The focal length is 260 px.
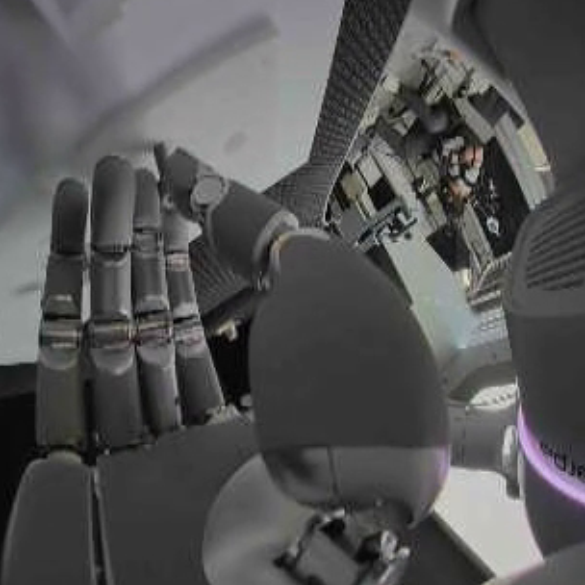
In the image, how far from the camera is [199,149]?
0.135 metres

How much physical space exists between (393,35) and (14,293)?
33.7cm

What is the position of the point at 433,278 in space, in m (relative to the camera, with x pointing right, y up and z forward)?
(2.052, 0.135, 3.524)

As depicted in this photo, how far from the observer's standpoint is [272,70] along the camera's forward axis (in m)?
0.123

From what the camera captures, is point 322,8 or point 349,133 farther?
point 349,133

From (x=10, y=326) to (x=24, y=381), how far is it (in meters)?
0.201

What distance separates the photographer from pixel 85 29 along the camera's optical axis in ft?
0.154

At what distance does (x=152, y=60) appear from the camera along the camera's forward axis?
0.075 meters

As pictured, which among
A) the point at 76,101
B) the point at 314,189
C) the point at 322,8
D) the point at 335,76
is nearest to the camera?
the point at 76,101

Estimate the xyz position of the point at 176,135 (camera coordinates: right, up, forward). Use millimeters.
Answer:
(-57, 65, 112)

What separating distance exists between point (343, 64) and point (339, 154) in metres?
0.159

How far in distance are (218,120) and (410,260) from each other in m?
3.888

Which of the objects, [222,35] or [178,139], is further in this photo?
[178,139]

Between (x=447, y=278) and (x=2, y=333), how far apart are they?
4.165 meters

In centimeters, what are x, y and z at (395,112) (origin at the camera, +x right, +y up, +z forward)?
(116.2, 146.7, 241.9)

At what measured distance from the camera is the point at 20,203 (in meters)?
0.071

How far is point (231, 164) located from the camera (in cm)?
17.3

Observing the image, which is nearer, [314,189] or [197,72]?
[197,72]

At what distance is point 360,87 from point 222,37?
16.8 cm

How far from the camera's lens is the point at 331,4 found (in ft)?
0.353

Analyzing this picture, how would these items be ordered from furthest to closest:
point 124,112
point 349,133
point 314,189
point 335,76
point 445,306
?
1. point 445,306
2. point 314,189
3. point 349,133
4. point 335,76
5. point 124,112

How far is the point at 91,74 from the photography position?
0.198 feet

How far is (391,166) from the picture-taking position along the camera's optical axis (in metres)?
2.633
